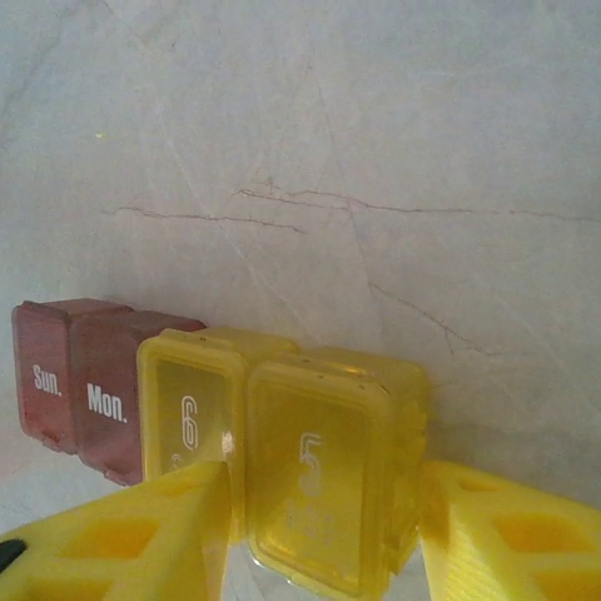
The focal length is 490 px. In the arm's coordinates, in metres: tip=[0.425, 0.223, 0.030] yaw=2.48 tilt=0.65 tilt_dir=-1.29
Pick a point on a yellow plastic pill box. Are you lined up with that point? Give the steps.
Yellow plastic pill box: pixel (336, 413)
Where the gripper would land, going straight down: (322, 487)
Offset right in the image ≈ 0.009 m
Offset up in the image ≈ 0.018 m
Image right, in the arm's axes = (cos(yaw), sin(yaw)) = (cos(2.48), sin(2.48)) = (-0.789, 0.614)
Image up, in the arm's axes = (-sin(yaw), cos(yaw)) = (-0.614, -0.789)
Move = offset right · image right + offset up · image up = 0.009 · (-0.789, 0.614) + 0.018 · (-0.614, -0.789) = (-0.018, -0.009) m
New position = tip + move = (0.425, 0.223) + (-0.018, -0.009) = (0.407, 0.214) m
Length of the move = √((-0.018)² + (-0.009)²) = 0.02012 m
Lined up (within 0.02 m)? 0.02012 ≥ 0.02, so no
